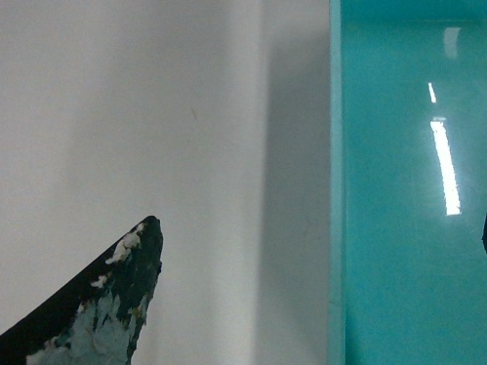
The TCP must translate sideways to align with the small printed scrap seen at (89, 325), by 4.5 cm left.
